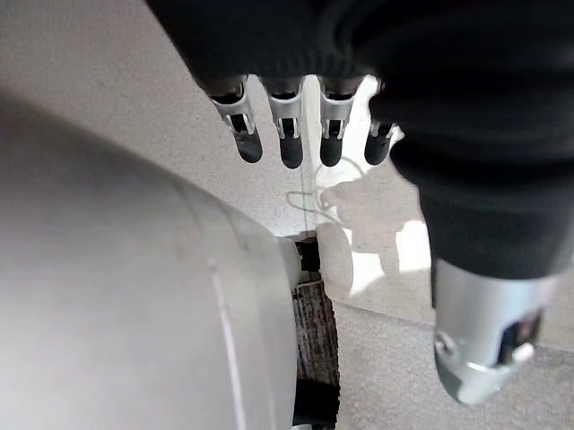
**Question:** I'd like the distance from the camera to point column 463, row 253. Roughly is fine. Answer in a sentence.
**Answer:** Point column 463, row 253 sits about 7 cm away.

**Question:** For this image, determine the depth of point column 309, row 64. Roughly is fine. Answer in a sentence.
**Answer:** I'd say 7 cm.

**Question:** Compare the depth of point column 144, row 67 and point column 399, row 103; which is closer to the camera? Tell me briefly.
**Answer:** Closer: point column 399, row 103

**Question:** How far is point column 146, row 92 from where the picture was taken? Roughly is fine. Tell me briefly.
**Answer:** Somewhere near 73 cm.

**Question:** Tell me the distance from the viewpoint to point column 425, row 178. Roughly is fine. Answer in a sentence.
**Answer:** The depth is 7 cm.

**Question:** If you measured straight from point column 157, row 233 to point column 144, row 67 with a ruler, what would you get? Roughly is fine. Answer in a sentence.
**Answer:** I get 84 cm.

